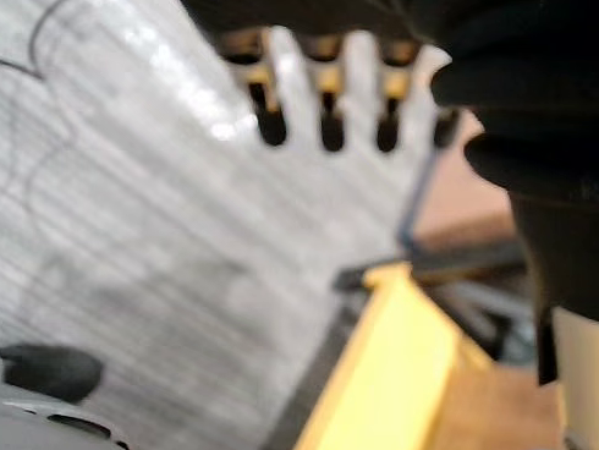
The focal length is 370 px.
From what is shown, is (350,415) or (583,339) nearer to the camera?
(583,339)

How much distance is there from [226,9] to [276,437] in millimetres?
652

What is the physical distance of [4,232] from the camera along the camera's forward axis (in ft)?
1.702

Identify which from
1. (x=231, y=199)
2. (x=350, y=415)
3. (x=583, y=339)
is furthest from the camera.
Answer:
(x=231, y=199)

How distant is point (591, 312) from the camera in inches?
2.11

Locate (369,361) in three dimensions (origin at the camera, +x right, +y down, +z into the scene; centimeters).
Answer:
(9.4, 17.9, 48.0)

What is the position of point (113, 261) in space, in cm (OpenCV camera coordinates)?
(-25.8, 5.1, 56.3)

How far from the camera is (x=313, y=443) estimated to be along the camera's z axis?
44.4 cm

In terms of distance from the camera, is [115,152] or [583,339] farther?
[115,152]

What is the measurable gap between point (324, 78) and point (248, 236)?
1.750 ft

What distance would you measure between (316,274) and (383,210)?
0.220 meters

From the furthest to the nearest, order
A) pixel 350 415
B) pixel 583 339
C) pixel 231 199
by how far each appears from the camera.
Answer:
1. pixel 231 199
2. pixel 350 415
3. pixel 583 339

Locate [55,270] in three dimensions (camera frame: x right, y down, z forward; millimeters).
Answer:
(-316, 60, 534)

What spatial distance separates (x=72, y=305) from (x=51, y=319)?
2.7 cm

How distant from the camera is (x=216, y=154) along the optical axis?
655mm

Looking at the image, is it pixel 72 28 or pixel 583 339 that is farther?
pixel 72 28

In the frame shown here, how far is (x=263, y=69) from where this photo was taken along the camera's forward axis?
0.127 meters

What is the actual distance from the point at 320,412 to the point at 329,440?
47 millimetres

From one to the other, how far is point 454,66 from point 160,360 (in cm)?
59.6

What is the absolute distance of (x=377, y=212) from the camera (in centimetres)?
78.5

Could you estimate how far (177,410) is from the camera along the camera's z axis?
564mm

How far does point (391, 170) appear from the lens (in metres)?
0.828

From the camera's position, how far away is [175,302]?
586 mm
